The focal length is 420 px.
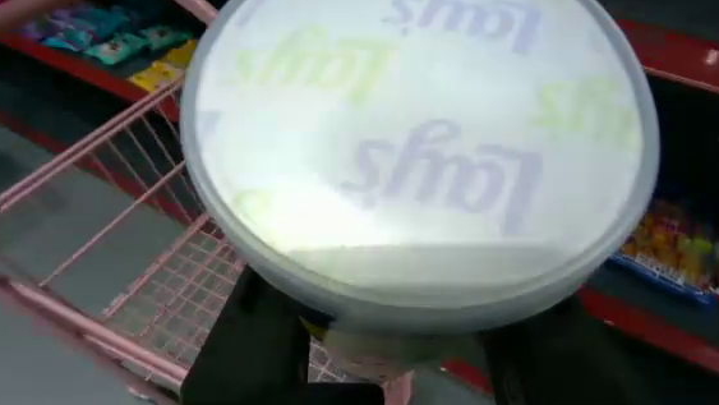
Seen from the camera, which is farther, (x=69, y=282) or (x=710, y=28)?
(x=69, y=282)

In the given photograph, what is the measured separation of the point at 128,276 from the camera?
1205mm

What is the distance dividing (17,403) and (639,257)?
4.700 ft

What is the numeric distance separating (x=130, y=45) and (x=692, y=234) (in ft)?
4.23

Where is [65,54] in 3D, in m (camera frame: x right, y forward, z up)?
(-0.727, 1.024, 0.368)

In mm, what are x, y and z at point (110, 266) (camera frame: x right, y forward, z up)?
(-741, 1230, -191)

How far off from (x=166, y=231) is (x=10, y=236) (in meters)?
0.56

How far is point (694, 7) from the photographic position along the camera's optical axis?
0.43m

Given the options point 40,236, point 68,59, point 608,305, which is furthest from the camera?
point 40,236

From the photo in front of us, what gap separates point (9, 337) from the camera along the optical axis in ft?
3.69

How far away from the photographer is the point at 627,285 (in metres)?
0.67

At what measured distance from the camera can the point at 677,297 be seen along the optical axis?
65.7 centimetres

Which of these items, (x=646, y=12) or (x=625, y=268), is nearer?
(x=646, y=12)

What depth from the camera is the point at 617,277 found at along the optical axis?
0.68 meters

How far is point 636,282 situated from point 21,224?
176.7 cm

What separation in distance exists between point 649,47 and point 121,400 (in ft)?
4.11

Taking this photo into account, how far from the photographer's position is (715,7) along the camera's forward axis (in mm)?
433

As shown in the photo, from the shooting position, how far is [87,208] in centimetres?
142.7

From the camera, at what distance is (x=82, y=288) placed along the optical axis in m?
1.19

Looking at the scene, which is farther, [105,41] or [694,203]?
[105,41]

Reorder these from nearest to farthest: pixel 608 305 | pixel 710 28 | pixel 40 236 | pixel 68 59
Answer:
pixel 710 28, pixel 608 305, pixel 68 59, pixel 40 236

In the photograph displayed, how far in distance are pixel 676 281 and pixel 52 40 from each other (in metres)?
1.45

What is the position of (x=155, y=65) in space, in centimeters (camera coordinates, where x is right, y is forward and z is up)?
(-49.8, 101.1, 33.4)
